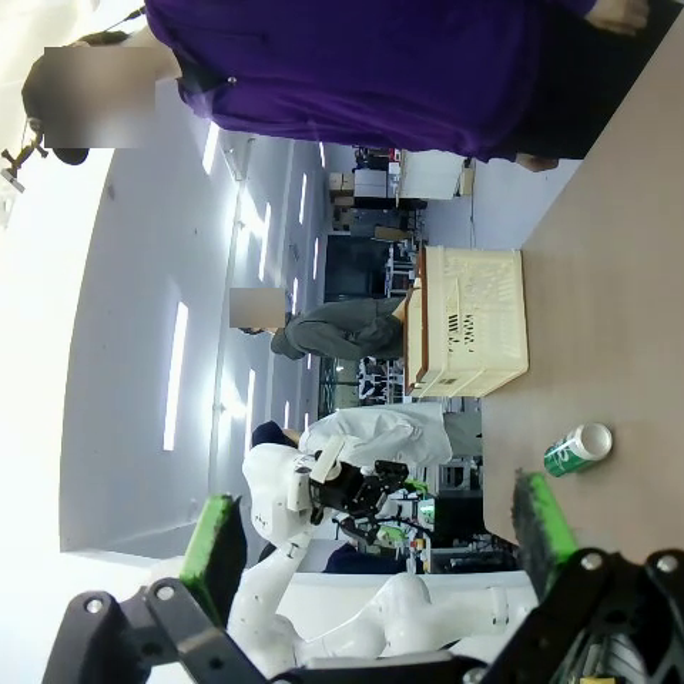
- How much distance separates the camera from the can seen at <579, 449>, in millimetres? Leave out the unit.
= 618
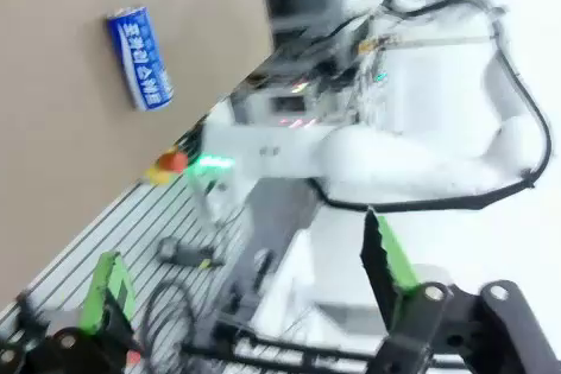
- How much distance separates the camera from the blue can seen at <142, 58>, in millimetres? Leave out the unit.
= 526
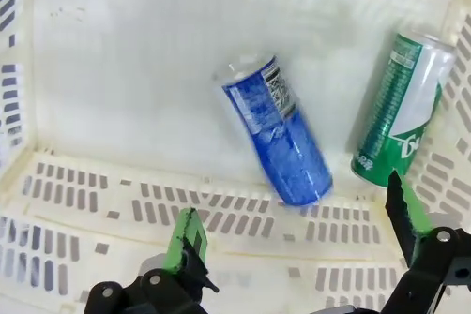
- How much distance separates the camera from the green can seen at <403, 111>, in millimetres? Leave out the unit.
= 256
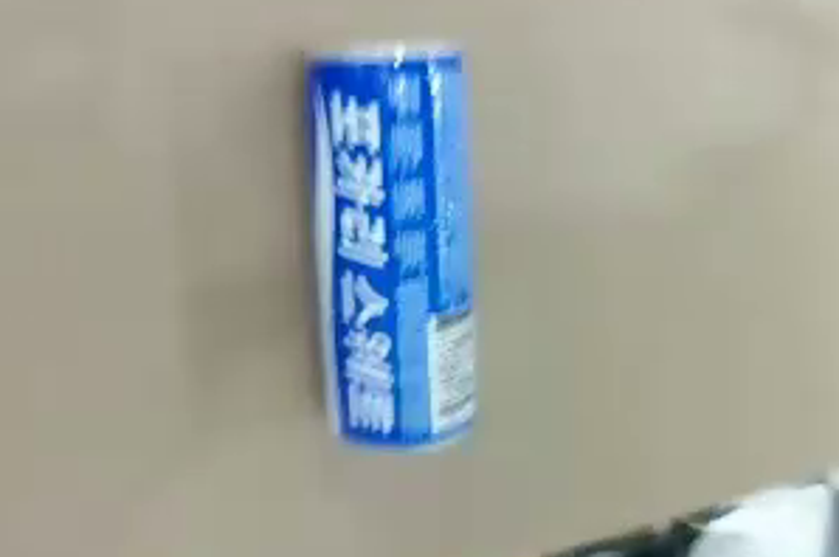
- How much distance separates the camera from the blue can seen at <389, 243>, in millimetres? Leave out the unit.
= 317
